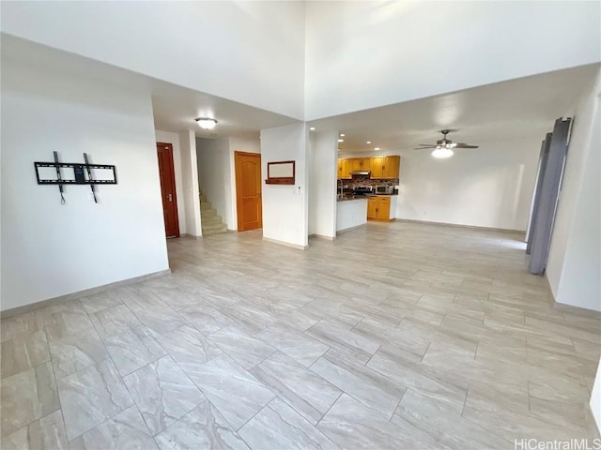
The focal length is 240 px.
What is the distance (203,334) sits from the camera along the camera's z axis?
2.32 metres

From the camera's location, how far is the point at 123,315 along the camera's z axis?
2639 millimetres

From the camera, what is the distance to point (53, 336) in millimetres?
2285

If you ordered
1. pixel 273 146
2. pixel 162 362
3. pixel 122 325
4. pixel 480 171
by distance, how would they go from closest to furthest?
pixel 162 362 < pixel 122 325 < pixel 273 146 < pixel 480 171

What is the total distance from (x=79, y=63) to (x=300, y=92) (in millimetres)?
3246

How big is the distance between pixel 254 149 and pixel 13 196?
5.25 metres

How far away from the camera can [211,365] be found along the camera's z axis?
1928 millimetres

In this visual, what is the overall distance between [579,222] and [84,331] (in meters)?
5.44

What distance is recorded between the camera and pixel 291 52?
4.27 metres

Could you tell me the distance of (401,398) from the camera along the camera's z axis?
64.5 inches

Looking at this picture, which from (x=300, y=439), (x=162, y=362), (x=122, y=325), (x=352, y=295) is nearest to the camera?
(x=300, y=439)

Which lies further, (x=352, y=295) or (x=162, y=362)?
(x=352, y=295)

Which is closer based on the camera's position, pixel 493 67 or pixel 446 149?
pixel 493 67

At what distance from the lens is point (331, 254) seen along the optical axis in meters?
4.89

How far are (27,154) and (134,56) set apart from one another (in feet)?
5.24

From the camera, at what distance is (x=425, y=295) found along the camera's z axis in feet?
10.3

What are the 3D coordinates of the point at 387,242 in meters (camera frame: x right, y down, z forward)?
(2.20, 0.44, 5.96)

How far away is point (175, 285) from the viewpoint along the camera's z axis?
11.2 feet

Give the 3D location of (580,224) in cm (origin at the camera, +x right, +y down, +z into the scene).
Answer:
(315, -1, 265)

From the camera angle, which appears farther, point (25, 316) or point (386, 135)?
point (386, 135)

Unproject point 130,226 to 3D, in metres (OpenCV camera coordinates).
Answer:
(-2.44, 0.02, 3.39)

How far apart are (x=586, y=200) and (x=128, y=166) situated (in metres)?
5.62

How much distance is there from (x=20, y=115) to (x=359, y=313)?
14.1 feet
